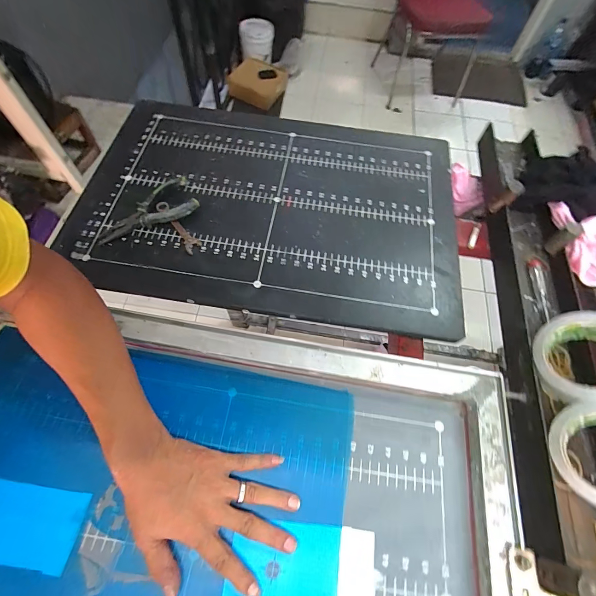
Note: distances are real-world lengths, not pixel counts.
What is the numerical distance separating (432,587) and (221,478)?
0.233 meters

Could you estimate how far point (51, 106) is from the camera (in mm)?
1549

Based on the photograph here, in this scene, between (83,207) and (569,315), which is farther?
(83,207)

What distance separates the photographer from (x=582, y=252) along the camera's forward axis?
0.483m

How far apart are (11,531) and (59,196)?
6.175 feet

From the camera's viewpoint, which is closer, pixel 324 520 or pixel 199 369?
pixel 324 520

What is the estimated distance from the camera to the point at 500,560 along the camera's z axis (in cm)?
31.0

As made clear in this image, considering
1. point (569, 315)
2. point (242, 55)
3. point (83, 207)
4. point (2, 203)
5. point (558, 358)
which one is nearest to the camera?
point (2, 203)

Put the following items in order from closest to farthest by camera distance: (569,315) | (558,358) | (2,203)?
(2,203)
(569,315)
(558,358)

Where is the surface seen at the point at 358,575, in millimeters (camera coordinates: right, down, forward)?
(59, 273, 322)

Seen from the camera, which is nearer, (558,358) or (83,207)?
(558,358)

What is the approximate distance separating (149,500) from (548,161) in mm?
695

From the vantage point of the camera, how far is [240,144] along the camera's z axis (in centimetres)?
59.4

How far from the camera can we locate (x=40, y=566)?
0.315 m

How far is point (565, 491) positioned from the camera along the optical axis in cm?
36.1

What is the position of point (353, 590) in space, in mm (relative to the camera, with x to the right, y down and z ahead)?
(53, 284, 317)

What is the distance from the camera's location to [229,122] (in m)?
0.625

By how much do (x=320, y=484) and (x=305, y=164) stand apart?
0.498 metres

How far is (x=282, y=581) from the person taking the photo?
0.318m

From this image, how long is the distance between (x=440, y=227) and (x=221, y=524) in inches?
19.46

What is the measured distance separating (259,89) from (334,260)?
223.1 cm

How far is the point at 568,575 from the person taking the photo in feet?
0.985

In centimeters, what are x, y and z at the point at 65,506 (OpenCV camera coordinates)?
(-24.1, 21.6, 33.8)
